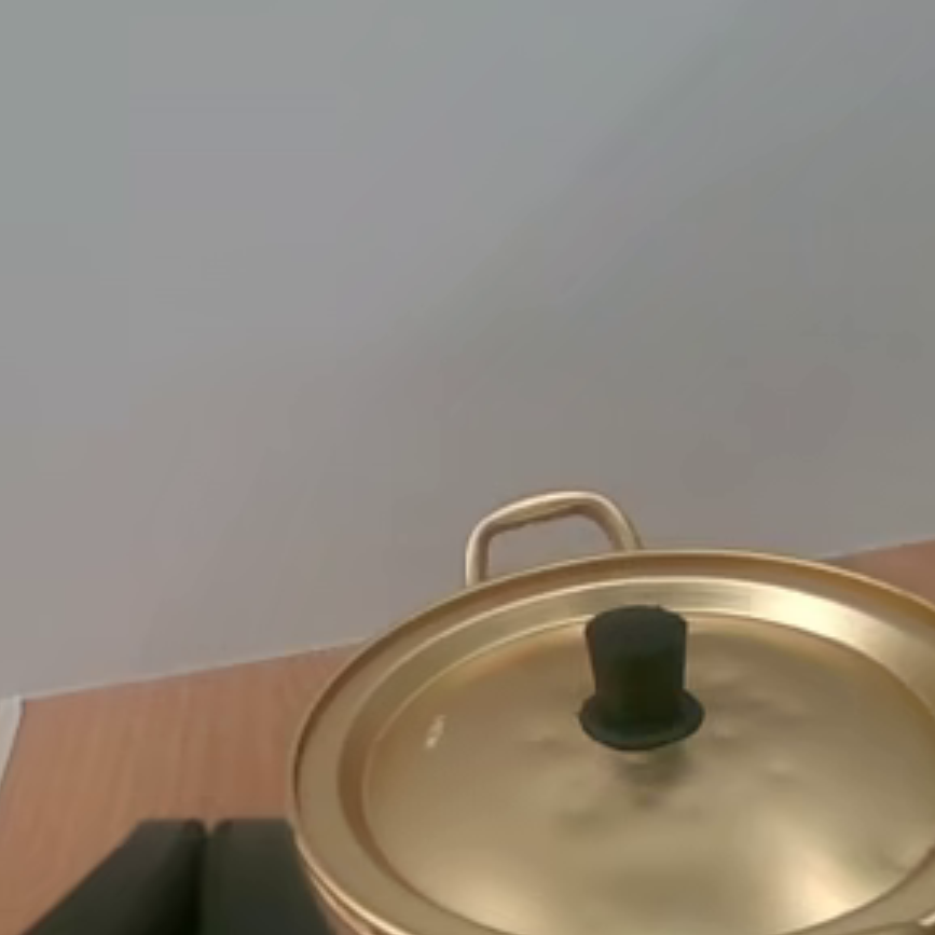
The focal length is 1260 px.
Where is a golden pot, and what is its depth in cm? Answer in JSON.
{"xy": [671, 862], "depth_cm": 25.4}
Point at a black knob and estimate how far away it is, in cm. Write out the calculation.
Location: (642, 706)
Opposite edges: (642, 606), (642, 748)
Size in the image = 748 - 606 = 142 px
True size ≈ 3.2 cm
Depth = focal length * true size / size in the image = 1260 * 3.2 / 142 = 28.4 cm
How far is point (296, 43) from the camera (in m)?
0.410
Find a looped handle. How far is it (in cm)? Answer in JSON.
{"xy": [548, 506], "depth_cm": 38.0}
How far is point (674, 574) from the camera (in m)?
0.357
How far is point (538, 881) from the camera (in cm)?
25.7
